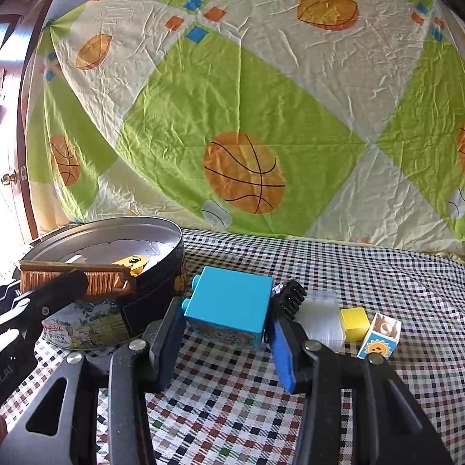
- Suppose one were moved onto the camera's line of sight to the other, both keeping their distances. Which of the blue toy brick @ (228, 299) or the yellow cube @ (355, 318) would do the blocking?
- The blue toy brick
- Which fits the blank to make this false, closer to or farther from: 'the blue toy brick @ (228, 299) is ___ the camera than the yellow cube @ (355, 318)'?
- Farther from
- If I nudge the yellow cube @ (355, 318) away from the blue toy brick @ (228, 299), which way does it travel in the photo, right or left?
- Right
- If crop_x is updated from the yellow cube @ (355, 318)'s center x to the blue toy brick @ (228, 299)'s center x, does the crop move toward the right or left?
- Left
